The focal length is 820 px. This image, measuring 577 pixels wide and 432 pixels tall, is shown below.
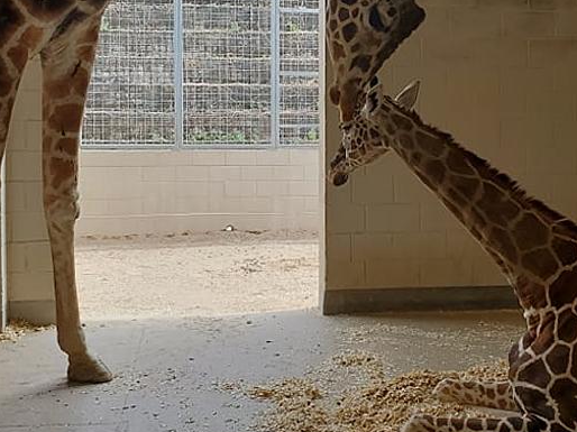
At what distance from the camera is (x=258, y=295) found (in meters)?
5.65

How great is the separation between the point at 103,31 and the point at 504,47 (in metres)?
4.84

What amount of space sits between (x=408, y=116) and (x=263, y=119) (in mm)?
5928

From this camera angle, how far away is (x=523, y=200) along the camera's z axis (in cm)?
258

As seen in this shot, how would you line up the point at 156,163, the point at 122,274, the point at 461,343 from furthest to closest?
1. the point at 156,163
2. the point at 122,274
3. the point at 461,343

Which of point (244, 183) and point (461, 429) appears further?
point (244, 183)

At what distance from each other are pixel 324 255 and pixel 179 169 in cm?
384

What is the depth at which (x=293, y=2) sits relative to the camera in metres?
8.59

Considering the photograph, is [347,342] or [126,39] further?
[126,39]

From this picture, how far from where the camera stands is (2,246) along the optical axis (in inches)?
175

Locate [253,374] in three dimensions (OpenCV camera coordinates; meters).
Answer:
(-0.15, 0.68, 3.64)

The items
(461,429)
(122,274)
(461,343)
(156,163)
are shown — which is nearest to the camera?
(461,429)

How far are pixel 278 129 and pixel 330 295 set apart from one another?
4.05m

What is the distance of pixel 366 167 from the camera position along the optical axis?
4728 millimetres

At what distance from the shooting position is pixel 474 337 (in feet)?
13.8

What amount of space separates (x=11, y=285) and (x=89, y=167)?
3681 millimetres

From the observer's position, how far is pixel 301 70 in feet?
28.3

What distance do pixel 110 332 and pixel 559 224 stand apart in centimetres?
259

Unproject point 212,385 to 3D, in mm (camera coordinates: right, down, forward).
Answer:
(-308, 694, 3497)

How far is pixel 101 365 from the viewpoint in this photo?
11.8ft

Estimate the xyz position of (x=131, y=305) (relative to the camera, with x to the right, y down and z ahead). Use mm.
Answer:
(-994, 565, 5405)

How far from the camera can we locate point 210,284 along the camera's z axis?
6061 millimetres
